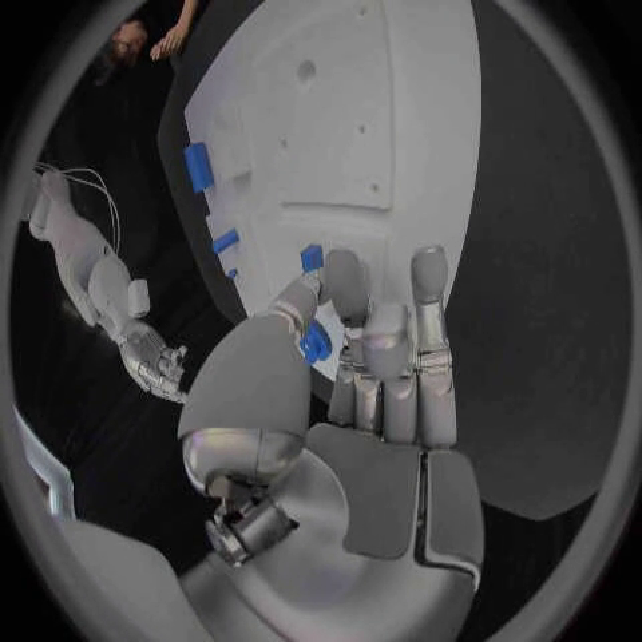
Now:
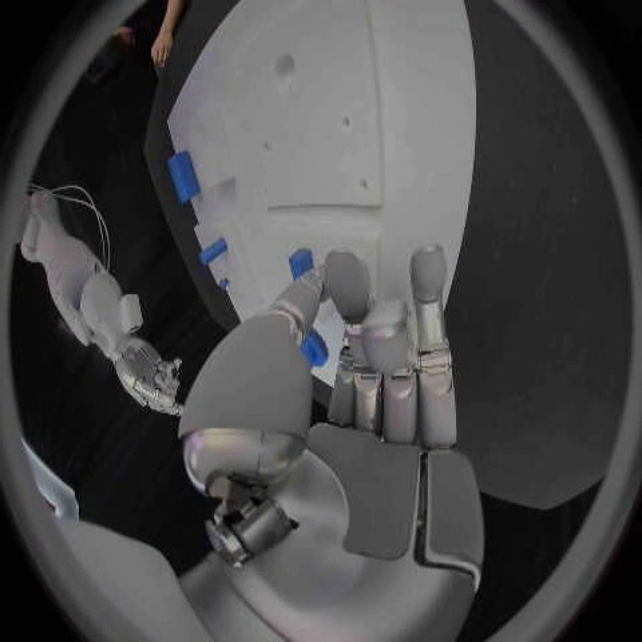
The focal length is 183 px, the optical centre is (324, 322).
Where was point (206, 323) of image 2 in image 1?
[212, 312]
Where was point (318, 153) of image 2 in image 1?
[333, 155]
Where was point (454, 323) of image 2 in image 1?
[454, 324]
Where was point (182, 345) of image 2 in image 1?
[187, 333]
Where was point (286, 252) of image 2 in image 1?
[297, 246]
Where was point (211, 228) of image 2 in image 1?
[224, 218]
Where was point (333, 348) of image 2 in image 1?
[335, 344]
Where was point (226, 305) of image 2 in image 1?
[233, 295]
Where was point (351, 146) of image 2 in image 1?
[363, 152]
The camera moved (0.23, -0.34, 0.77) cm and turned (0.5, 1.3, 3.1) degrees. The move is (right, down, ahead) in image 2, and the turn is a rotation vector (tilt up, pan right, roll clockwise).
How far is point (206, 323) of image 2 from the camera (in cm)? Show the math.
Match in image 1: (212, 312)
Lens distortion: too large to triangulate
Estimated depth ≈ 120.1 cm
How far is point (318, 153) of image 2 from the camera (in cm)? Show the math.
Match in image 1: (333, 155)
Lens distortion: too large to triangulate
Estimated depth ≈ 9.7 cm
